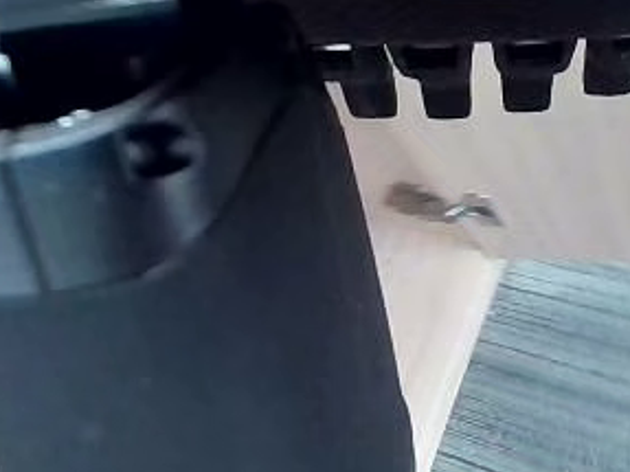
The z-distance from the camera to point (315, 451) is 66 mm.
A straight line from point (503, 332) to point (306, 326) would be 640 mm long.
Checking point (527, 40) against point (429, 361), the farther from the camera turns out to be point (429, 361).
The estimated depth of point (503, 332) from the camera is 667 mm.
